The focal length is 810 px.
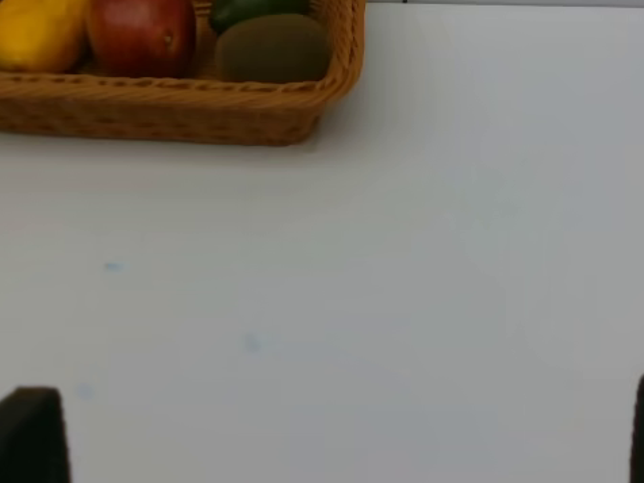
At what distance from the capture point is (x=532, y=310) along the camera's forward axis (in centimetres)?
46.0

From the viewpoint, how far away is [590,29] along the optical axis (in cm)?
64.8

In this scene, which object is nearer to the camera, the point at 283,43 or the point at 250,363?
the point at 250,363

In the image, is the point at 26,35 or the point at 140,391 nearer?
the point at 140,391

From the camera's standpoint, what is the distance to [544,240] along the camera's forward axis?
0.50 m

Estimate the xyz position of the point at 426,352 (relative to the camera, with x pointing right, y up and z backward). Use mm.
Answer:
(56, -60, -441)

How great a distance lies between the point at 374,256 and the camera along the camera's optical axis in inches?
19.14

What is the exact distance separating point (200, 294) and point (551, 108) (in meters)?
0.29

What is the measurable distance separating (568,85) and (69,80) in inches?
13.79

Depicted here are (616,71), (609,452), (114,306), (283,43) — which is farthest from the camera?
(616,71)

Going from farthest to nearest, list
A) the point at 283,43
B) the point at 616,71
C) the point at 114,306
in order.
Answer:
1. the point at 616,71
2. the point at 283,43
3. the point at 114,306

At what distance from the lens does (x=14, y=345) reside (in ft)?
1.45

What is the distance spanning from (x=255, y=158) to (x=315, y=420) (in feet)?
0.65

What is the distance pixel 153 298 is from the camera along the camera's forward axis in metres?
0.47

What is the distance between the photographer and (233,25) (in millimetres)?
574

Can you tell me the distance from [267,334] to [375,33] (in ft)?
0.99

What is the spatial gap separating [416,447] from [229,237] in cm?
17.2

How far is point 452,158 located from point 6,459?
46.7cm

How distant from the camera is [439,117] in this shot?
57.4 centimetres

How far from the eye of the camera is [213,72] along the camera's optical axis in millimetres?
593

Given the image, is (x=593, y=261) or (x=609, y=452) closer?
(x=609, y=452)

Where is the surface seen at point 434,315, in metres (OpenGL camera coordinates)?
(0.063, -0.042, -0.457)

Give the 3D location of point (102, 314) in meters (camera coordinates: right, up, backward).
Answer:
(-0.122, -0.040, -0.456)
